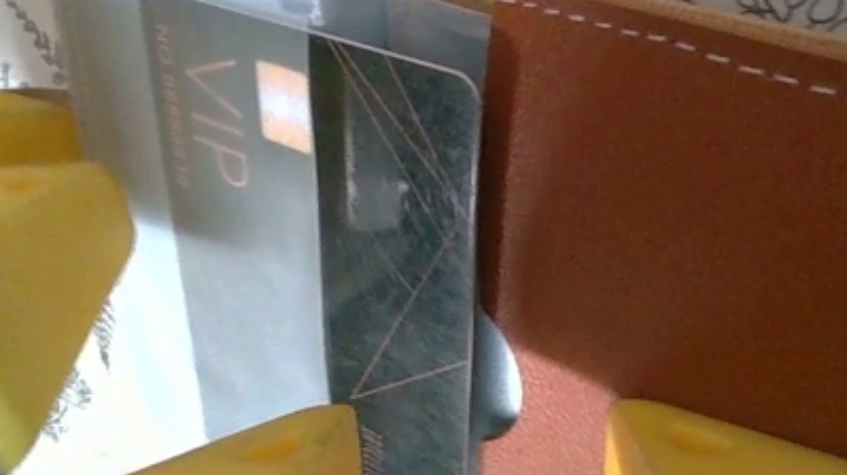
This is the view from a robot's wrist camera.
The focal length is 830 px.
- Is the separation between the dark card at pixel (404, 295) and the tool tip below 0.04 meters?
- Yes.
